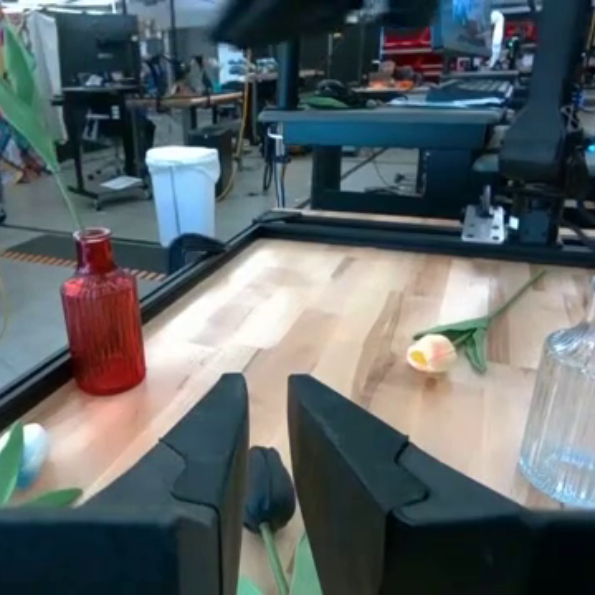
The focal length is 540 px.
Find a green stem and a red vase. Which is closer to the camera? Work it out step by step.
Green stem: at (265, 528), depth ~ 28.5 cm
Red vase: at (99, 291), depth ~ 40.1 cm
Compare the depths: 28.5 < 40.1
Answer: green stem
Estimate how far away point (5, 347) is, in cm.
224.8
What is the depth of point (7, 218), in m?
4.082
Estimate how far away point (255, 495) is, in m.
0.289
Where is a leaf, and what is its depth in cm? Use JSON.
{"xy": [0, 485], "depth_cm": 30.3}
